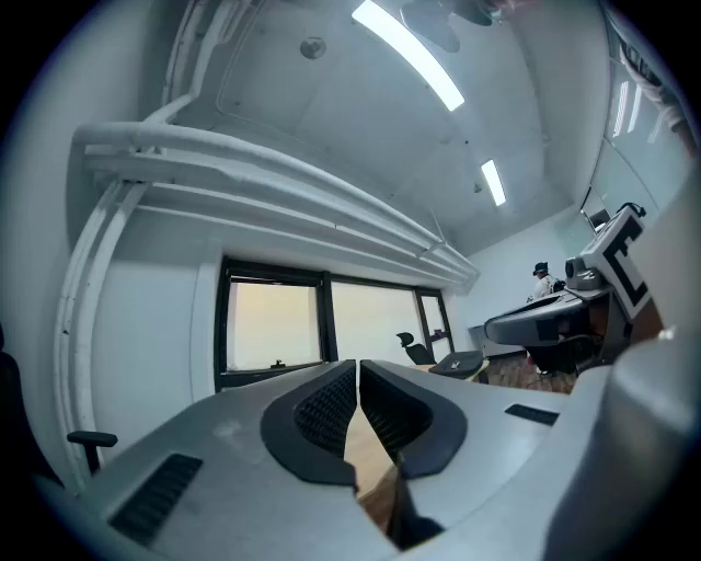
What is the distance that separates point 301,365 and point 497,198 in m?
3.51

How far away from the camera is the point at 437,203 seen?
2.72 meters

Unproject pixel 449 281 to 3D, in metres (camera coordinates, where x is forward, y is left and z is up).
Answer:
(2.887, -1.833, -0.022)

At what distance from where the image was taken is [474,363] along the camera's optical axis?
2.981ft

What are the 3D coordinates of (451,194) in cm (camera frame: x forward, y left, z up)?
(252.3, -177.0, 153.2)

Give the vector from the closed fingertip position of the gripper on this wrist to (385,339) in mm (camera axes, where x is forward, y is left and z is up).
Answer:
(1764, -370, -647)

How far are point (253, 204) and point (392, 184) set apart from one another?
6.805ft

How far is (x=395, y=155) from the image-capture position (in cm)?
184.1

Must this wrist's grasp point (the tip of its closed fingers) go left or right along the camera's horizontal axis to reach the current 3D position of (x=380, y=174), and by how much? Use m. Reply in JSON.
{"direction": "right", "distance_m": 0.386}

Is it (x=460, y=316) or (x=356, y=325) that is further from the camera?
(x=460, y=316)

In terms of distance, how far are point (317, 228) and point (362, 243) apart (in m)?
0.51

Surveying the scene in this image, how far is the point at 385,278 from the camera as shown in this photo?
2.05 meters

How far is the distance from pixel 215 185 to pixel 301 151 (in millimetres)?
1218

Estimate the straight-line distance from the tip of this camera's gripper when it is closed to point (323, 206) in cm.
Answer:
111.5

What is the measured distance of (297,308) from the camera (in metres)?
1.39

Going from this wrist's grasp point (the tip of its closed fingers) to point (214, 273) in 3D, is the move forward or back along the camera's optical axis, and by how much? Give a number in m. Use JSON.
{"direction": "forward", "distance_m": 0.696}

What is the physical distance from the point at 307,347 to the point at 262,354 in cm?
37.1

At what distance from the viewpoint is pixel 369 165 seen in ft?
6.47

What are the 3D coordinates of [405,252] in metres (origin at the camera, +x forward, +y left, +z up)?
(1.877, -0.619, 0.320)

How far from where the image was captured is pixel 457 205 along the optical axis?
9.125 ft

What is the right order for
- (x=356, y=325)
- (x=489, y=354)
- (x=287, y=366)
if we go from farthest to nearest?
(x=489, y=354), (x=356, y=325), (x=287, y=366)

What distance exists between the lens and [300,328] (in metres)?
1.35

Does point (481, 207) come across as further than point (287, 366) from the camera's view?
Yes

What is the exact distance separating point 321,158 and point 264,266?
1.43 m

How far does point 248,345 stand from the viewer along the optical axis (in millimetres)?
1053

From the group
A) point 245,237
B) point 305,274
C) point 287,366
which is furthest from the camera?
point 305,274

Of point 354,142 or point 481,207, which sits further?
point 481,207
